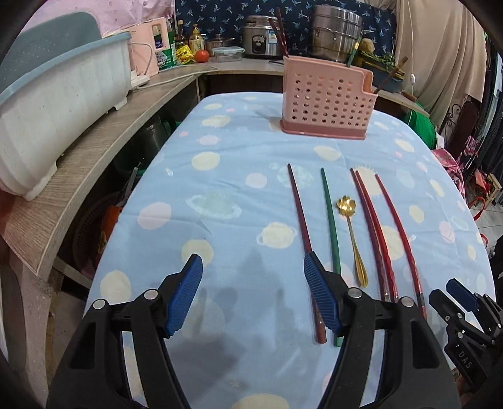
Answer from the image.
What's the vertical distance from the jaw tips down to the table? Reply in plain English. The tips are 6.1 cm up.
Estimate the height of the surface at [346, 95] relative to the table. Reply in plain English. Its height is 9.1 cm.
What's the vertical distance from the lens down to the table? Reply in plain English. It's 18.4 cm up.
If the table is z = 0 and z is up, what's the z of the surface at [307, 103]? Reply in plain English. It's 6.4 cm up.
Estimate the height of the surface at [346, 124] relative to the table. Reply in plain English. It's 3.0 cm up.
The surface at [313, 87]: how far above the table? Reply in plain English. It's 9.6 cm up.
